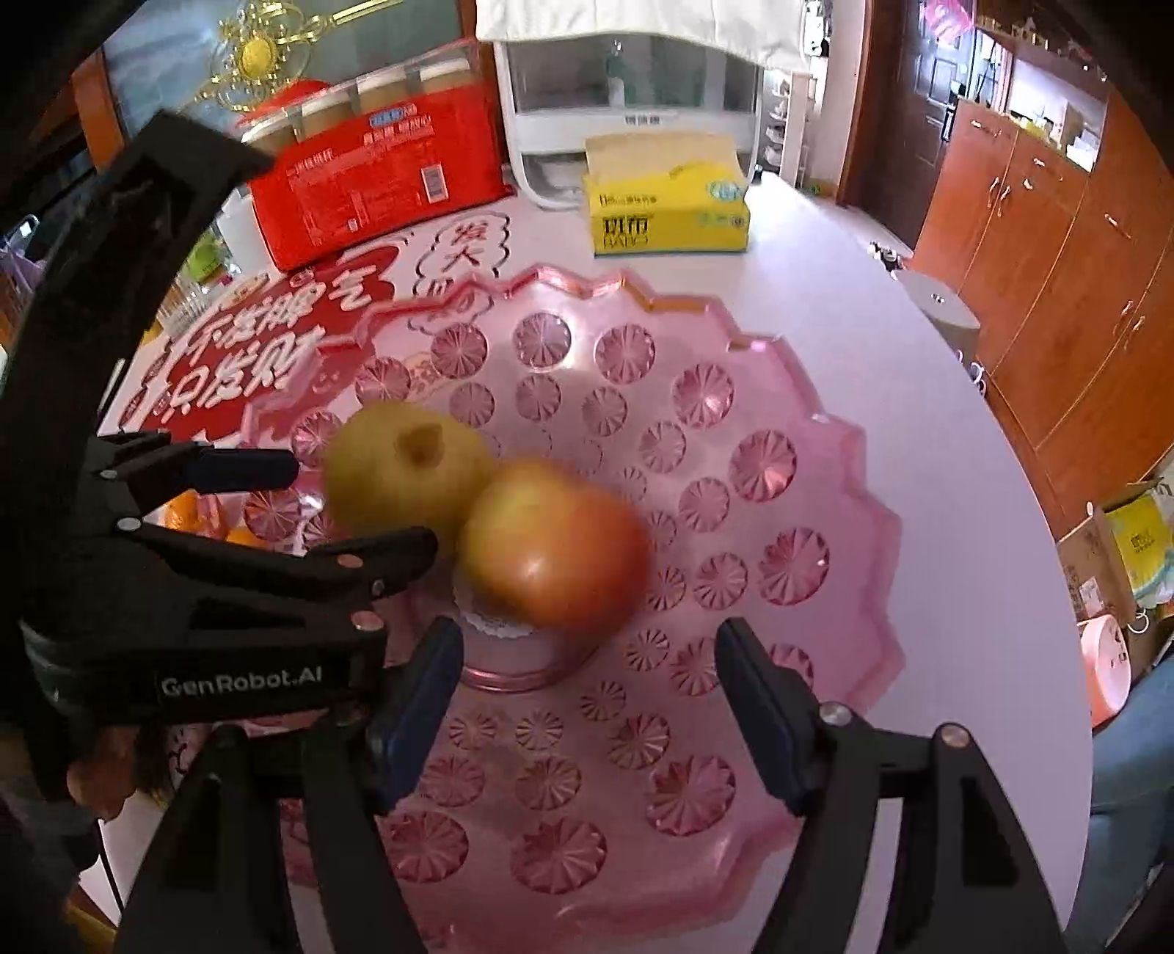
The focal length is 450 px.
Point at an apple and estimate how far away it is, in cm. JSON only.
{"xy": [556, 551], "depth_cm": 13.4}
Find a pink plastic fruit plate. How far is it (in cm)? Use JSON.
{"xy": [601, 803], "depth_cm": 11.7}
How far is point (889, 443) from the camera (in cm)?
22.2
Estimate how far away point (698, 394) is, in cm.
18.8
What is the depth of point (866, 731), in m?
0.07
